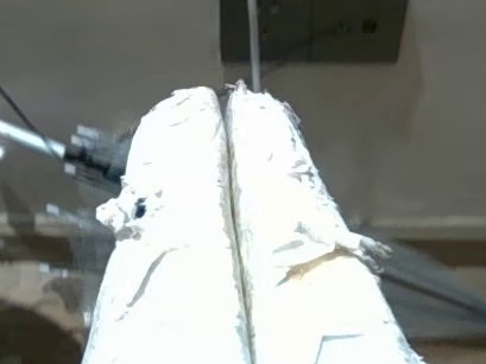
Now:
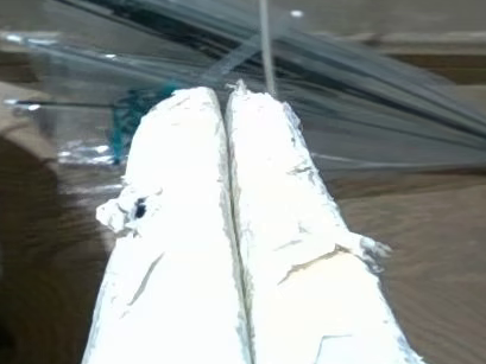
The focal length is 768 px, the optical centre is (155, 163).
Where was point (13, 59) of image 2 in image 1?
[48, 241]
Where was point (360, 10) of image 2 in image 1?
[349, 197]
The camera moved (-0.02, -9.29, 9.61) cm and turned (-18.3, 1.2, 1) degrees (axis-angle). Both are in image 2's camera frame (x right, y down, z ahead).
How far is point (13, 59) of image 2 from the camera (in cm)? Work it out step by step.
Same point in image 1: (48, 241)
Lens distortion: small
Without the rotation = (48, 241) rotated by (18.3, -1.2, -1) degrees = (28, -5)
Parallax in y = -5 - 59 = -64 px
Pixels from centre = -5 - 163 = -168 px
Depth = (focal length · move down - pixels from centre · move ahead) / parallax = (768 · (-9.29) - (-168) · 9.61) / (-64) = (-7134.72 - (-1614.48)) / (-64) = -5520.24 / (-64) = 86.3 cm
